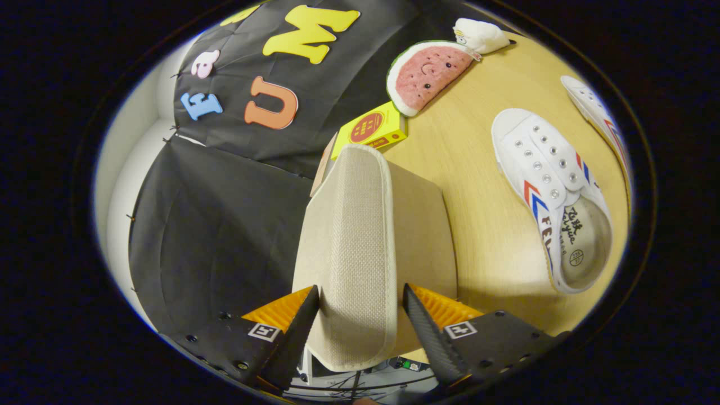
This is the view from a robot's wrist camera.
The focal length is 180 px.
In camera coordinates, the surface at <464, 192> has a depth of 244 millimetres.
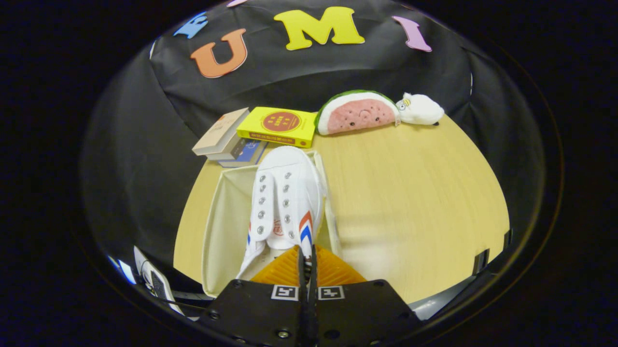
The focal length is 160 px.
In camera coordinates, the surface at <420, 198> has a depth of 306 millimetres.
